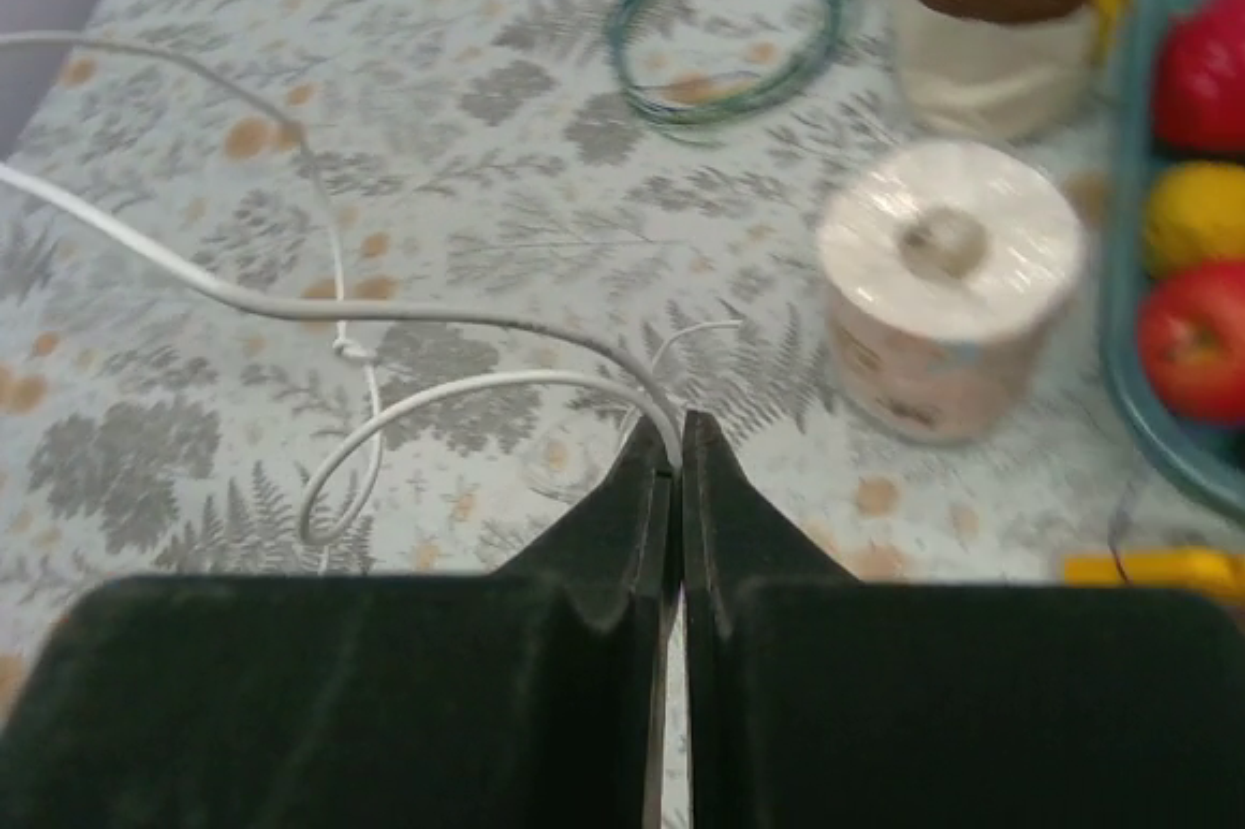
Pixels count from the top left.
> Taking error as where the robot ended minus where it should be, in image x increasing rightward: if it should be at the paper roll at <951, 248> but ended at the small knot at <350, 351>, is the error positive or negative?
Negative
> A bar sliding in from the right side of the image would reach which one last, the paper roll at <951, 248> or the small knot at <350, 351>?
The small knot
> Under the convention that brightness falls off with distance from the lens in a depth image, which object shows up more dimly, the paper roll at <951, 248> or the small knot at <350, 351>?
The small knot
